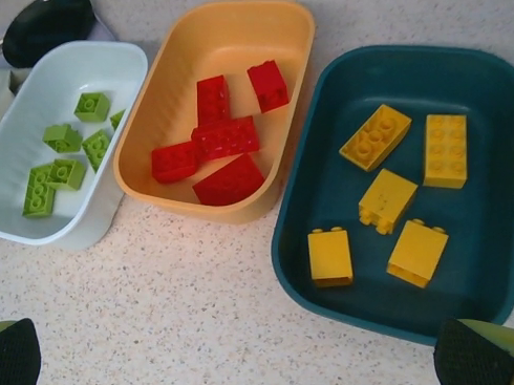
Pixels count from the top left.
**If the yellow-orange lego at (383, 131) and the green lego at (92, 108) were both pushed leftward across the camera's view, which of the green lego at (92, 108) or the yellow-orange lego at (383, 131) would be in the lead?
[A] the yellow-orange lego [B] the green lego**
B

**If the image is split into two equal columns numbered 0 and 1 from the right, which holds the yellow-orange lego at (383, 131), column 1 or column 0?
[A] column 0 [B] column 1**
A

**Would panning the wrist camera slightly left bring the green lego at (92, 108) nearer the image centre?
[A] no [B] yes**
B

